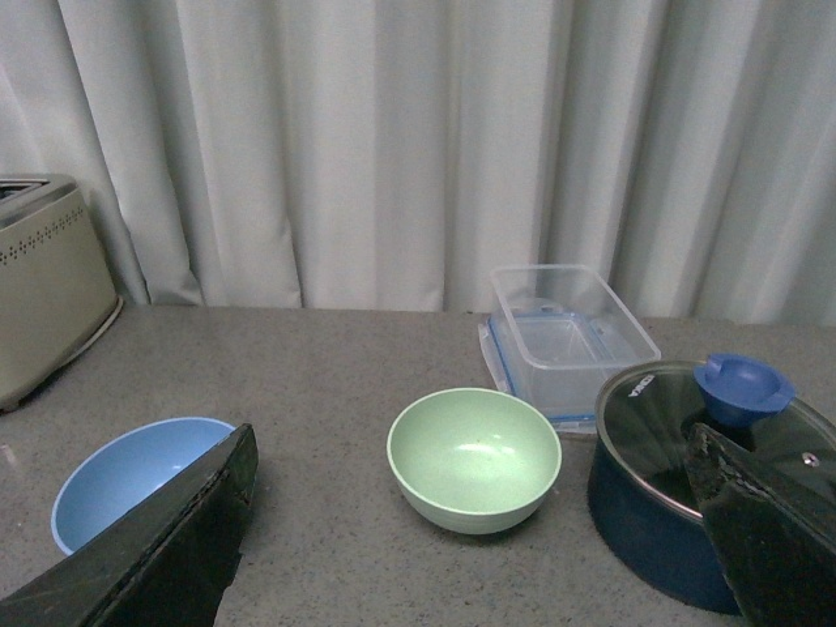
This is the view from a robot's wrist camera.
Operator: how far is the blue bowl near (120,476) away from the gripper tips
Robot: It measures 40.2 centimeters.
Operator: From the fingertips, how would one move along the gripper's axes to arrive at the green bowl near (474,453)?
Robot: Move the gripper 4.0 centimeters right, 26.1 centimeters down and 26.2 centimeters forward.
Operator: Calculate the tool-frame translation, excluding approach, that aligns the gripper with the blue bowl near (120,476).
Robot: The sideways and vertical offset from the gripper's axis to the blue bowl near (120,476) is 24.3 centimeters left and 24.0 centimeters down.
